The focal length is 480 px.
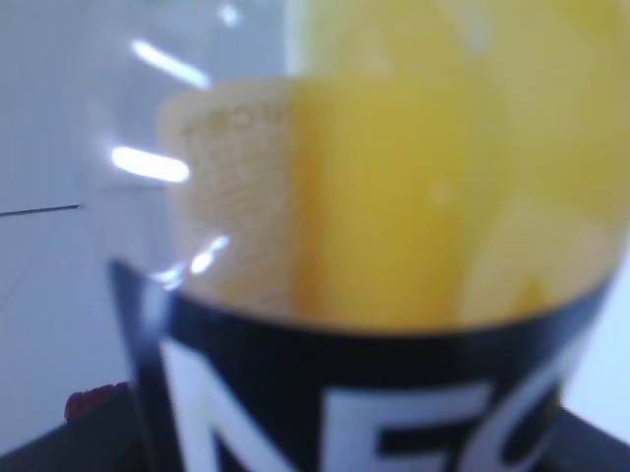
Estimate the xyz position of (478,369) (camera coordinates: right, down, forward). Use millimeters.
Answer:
(29, 27, 89)

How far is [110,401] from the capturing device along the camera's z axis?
0.081 metres

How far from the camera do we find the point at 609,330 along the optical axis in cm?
21.1

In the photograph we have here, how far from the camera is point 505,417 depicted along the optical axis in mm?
74

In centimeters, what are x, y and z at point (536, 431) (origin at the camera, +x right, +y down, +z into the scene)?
(3.1, 3.0, 7.0)

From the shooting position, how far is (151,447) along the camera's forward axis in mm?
71

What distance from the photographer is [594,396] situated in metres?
0.224

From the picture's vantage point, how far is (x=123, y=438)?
0.226 ft

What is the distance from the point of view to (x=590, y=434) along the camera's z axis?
69 mm

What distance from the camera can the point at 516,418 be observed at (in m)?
0.074

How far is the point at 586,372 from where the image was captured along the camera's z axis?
0.747ft
